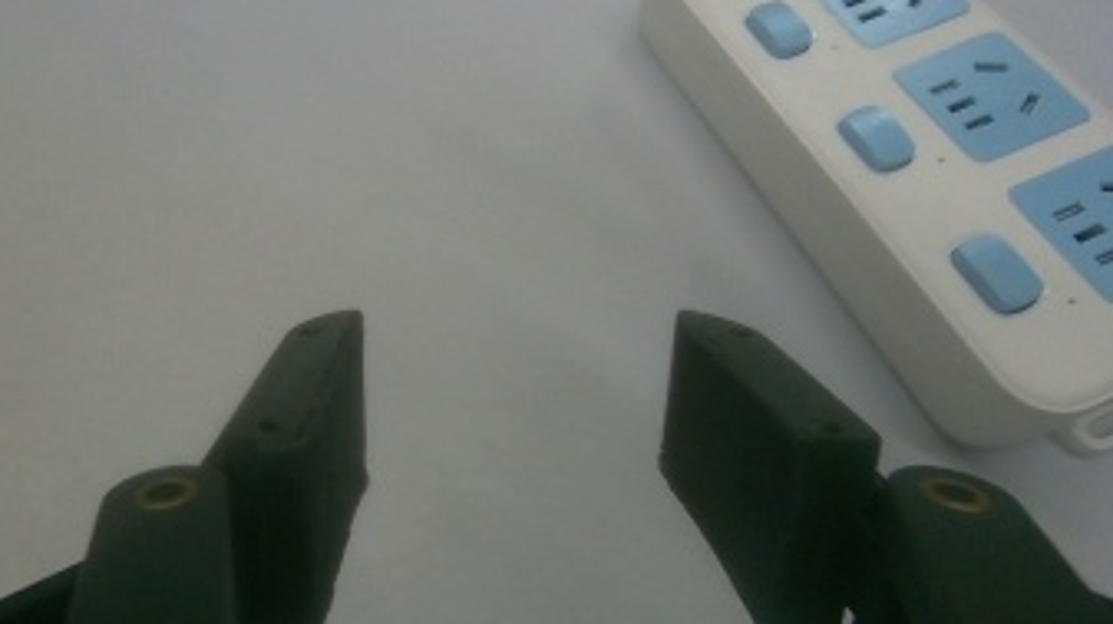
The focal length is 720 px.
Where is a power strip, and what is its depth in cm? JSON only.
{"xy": [952, 176], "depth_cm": 16.9}
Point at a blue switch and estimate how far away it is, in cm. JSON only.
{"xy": [989, 259], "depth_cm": 15.7}
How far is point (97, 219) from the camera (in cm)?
22.0
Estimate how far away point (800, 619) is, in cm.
7.4
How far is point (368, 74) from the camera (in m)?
0.238
